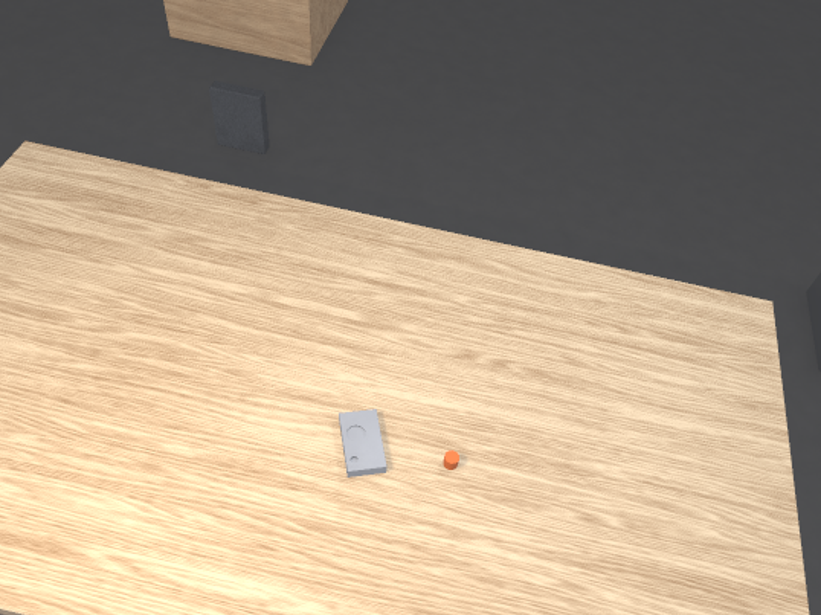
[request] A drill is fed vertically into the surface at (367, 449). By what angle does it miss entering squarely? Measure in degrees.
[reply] roughly 1°
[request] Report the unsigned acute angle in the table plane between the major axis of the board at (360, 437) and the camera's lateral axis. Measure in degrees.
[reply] roughly 80°
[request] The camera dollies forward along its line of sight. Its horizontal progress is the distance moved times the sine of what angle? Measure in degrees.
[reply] roughly 42°
